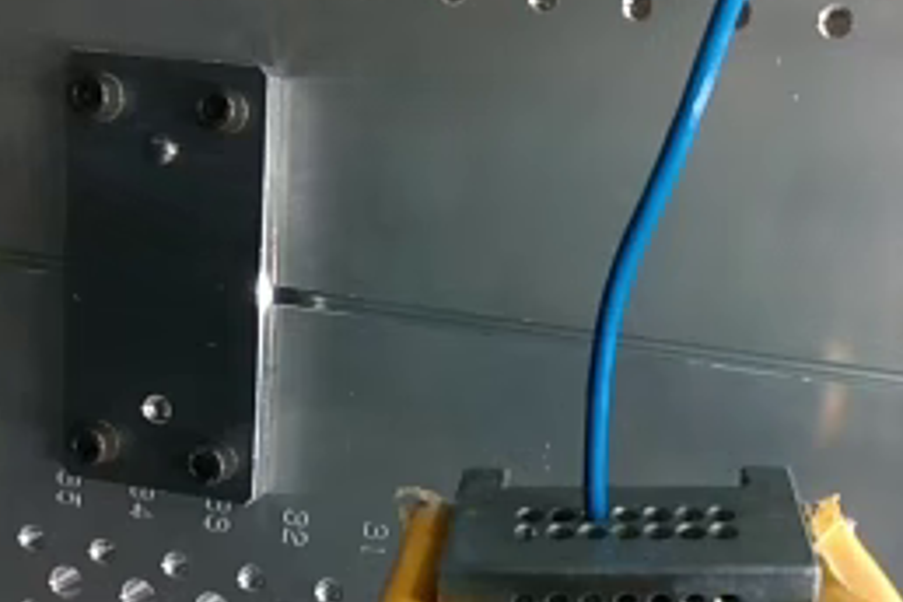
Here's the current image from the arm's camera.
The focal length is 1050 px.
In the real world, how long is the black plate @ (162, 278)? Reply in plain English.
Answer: It's about 10 cm long.
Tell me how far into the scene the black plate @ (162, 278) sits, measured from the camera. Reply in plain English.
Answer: About 24 cm from the camera.
